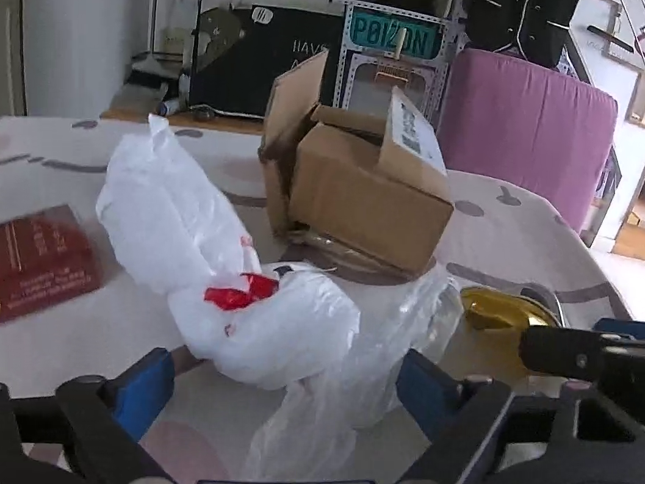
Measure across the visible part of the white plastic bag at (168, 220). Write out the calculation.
True size ≈ 4.3 cm
Endpoints: (117, 260), (213, 186)
Size in pixels = sqrt((213 - 117)^2 + (260 - 186)^2) = 121 px
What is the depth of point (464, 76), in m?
1.447
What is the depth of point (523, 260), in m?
0.261
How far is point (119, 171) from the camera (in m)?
0.153
